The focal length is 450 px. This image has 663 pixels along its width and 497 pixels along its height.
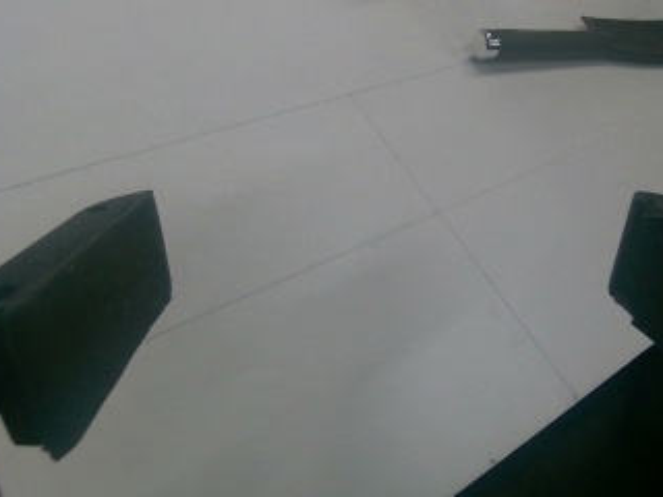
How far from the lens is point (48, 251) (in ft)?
0.219

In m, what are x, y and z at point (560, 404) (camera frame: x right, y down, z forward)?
(0.099, 0.068, 0.187)

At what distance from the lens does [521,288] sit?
214mm

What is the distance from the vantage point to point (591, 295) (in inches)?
8.54

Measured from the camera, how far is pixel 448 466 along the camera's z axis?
0.169m

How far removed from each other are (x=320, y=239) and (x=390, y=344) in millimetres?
59

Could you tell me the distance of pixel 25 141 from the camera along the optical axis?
0.220 meters

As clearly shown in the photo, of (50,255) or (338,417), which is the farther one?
(338,417)

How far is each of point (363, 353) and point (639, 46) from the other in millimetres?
323

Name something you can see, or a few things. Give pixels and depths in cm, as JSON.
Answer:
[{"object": "comb", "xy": [585, 40], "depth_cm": 30.8}]

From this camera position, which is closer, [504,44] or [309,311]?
[309,311]

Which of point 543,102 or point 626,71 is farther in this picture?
point 626,71

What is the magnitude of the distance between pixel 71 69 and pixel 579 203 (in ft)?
0.943

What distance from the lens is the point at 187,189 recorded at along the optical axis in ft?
0.716

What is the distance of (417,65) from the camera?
0.289 metres

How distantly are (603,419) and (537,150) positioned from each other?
6.10 inches

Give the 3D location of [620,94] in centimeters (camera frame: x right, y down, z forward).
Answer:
(20.4, -10.9, 30.2)

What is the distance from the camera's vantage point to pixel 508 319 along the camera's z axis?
20.4 cm
